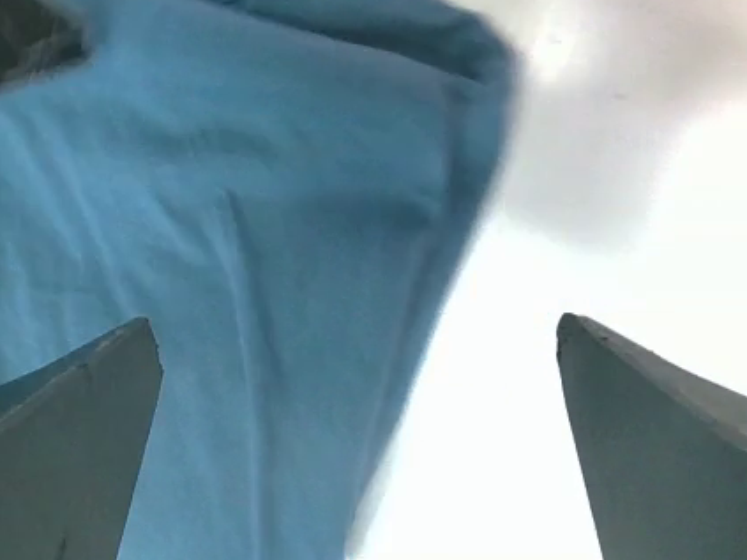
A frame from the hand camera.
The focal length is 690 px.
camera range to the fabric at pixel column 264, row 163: 22.1 centimetres
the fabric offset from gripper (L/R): left: 3.1 centimetres
